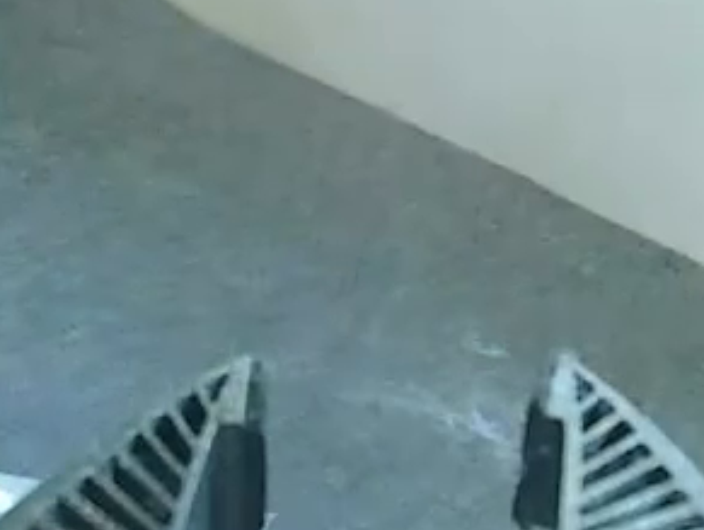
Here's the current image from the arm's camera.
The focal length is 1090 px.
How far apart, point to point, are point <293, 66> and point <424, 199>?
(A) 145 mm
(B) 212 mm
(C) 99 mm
A

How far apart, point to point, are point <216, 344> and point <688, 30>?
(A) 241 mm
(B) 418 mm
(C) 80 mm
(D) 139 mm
A

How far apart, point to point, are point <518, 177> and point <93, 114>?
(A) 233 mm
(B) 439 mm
A

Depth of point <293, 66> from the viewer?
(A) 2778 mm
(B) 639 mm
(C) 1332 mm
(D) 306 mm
B

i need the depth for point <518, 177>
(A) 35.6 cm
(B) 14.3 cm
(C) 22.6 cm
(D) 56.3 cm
D

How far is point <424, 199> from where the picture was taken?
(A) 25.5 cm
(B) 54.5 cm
B

